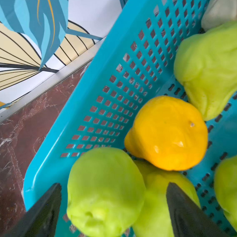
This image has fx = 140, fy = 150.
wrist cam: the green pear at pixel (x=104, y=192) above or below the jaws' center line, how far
down by 0.2 in
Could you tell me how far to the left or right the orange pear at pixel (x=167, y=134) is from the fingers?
right by 1.8 in
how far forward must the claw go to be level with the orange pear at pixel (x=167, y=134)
1.6 in
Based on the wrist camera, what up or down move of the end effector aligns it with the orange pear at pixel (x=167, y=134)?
up by 0.6 in
